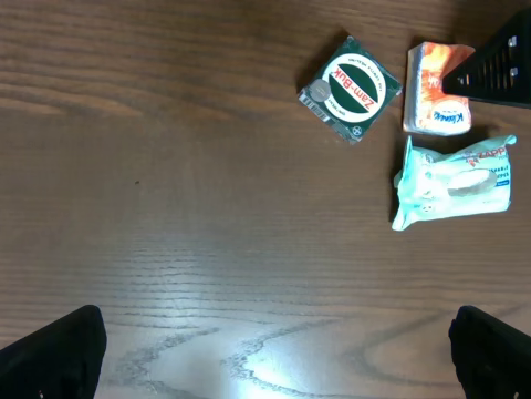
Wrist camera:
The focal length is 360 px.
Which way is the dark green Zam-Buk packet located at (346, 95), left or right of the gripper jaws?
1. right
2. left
1.
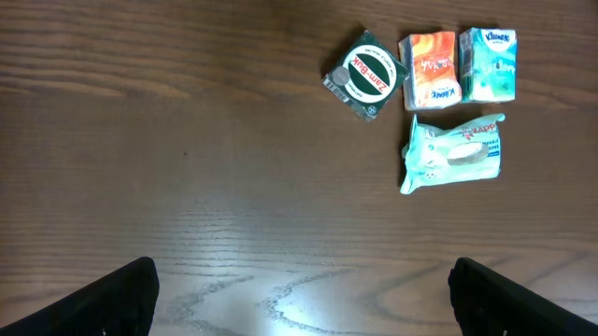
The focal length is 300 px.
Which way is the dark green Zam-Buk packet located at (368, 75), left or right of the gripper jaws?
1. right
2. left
1.
